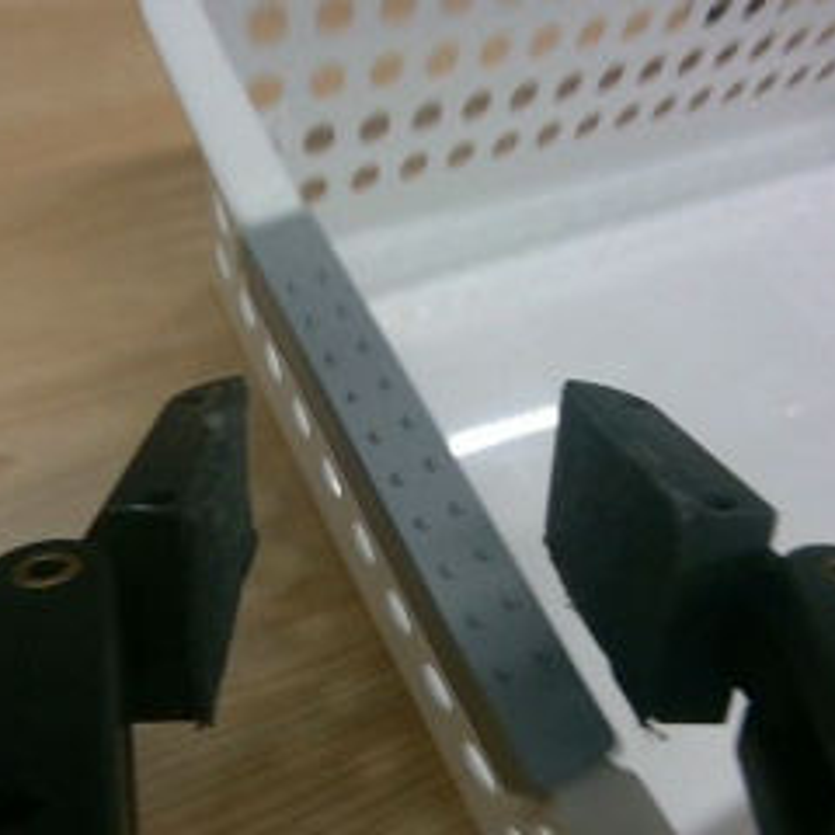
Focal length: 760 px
Prompt: How wide is the grey strip where the fingers would close on it (cm)?
Response: 1.2 cm.

